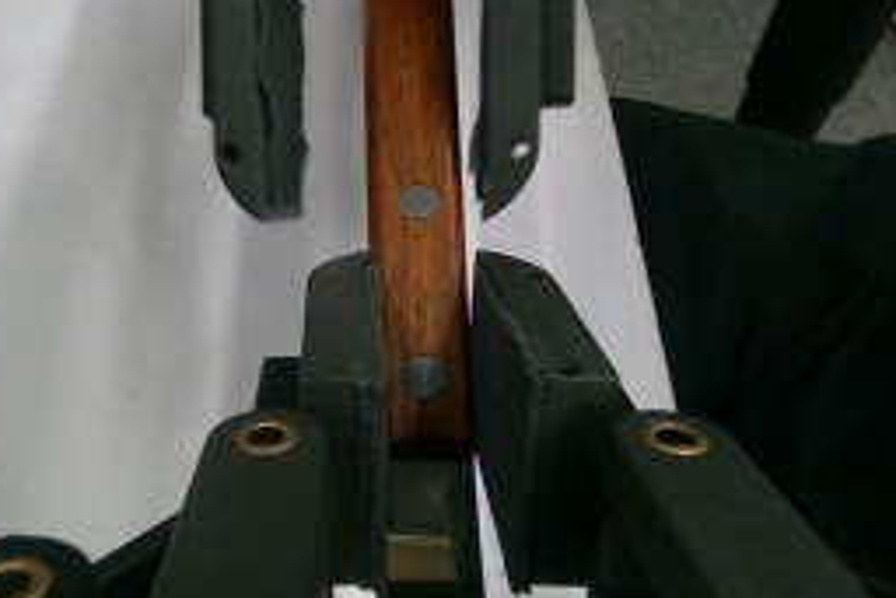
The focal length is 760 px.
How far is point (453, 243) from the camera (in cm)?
9.6
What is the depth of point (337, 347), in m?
0.076
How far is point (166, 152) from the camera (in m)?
0.214
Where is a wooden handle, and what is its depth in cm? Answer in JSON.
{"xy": [414, 211], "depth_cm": 9.7}
